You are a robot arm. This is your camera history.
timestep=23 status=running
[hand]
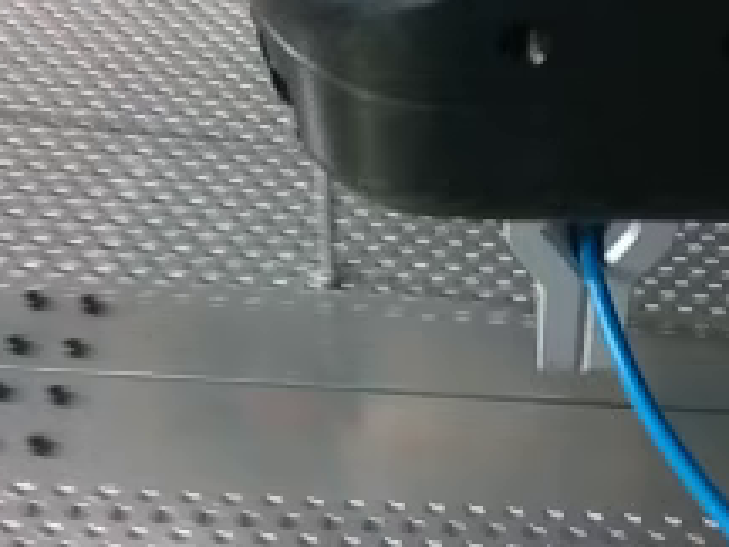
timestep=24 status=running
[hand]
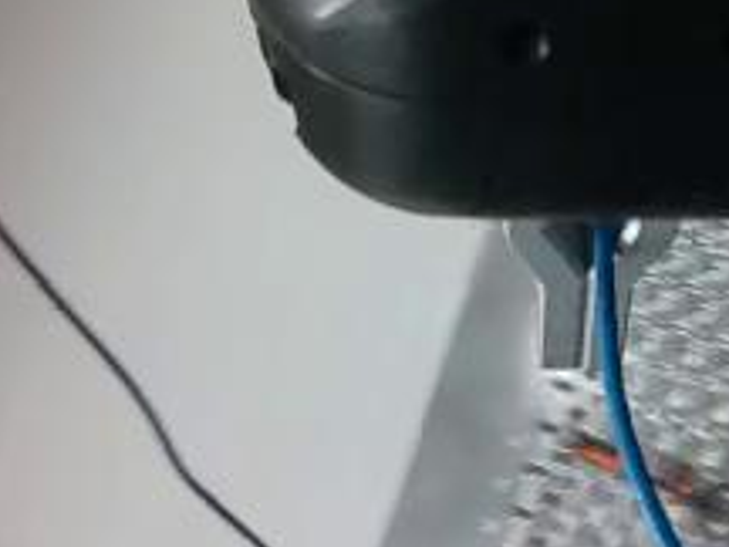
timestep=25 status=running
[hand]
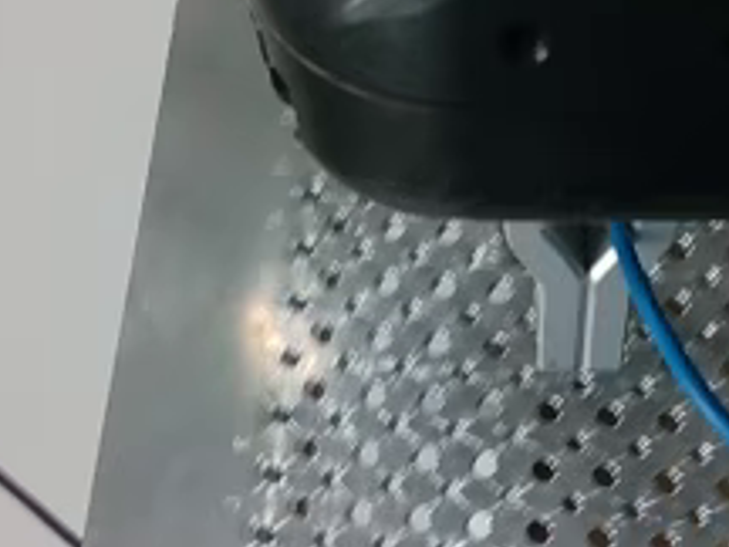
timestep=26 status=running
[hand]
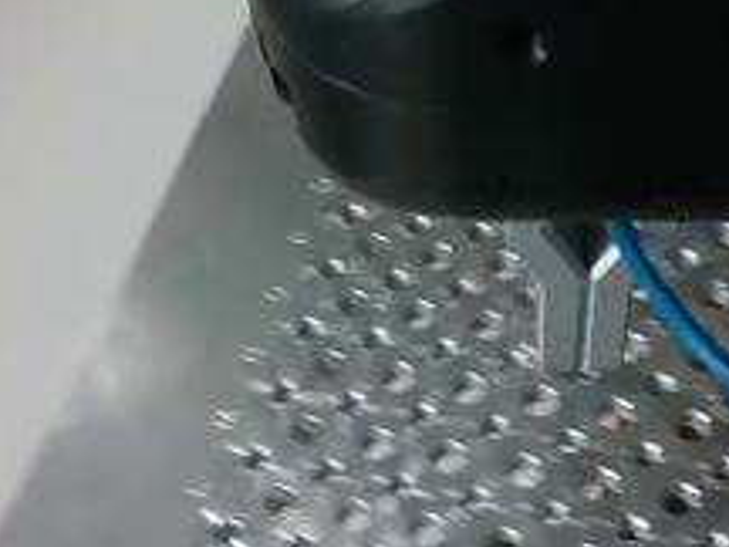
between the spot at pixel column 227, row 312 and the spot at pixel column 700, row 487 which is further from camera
the spot at pixel column 227, row 312
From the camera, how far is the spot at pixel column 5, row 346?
around 32.0cm
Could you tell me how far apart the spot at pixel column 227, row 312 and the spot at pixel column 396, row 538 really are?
around 8.7cm
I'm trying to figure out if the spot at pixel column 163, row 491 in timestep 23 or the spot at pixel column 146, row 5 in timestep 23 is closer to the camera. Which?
the spot at pixel column 163, row 491 in timestep 23
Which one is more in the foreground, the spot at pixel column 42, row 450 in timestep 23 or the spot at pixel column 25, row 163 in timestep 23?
the spot at pixel column 42, row 450 in timestep 23
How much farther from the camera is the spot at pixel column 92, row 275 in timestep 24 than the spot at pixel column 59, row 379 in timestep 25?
22.5cm
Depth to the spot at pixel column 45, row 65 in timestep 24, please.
around 66.5cm
